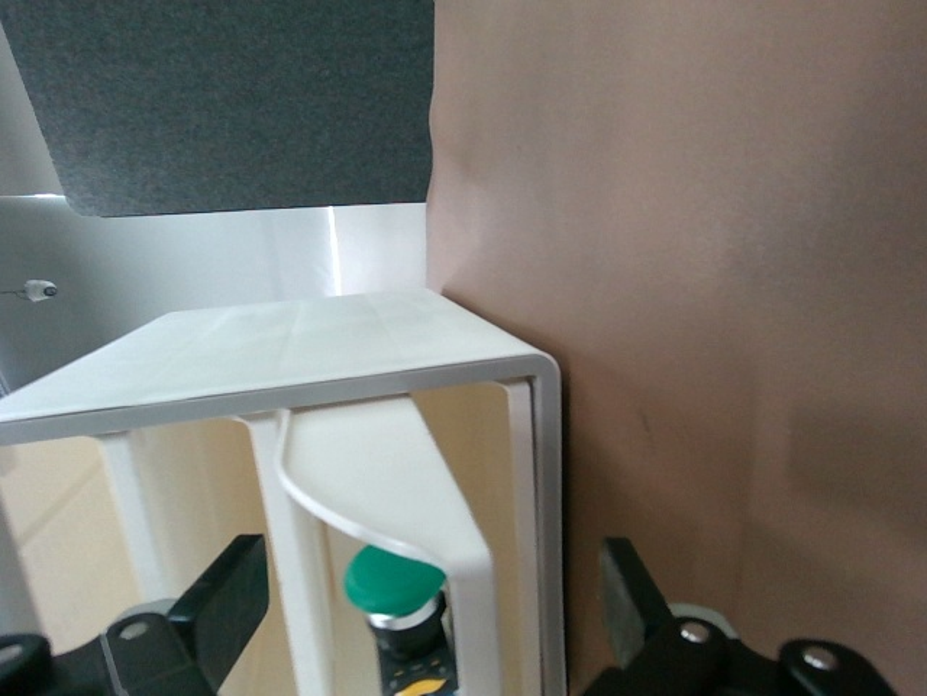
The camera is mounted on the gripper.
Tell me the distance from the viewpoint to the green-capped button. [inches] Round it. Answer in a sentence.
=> The green-capped button appears at a camera distance of 8 in.
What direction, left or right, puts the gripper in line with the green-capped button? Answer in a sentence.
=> To reach the green-capped button, the hand has to go left.
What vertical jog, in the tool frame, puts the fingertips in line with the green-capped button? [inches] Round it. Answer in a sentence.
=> Seen from the wrist camera, the green-capped button sits off the gripper axis vertically, at 1 in down.
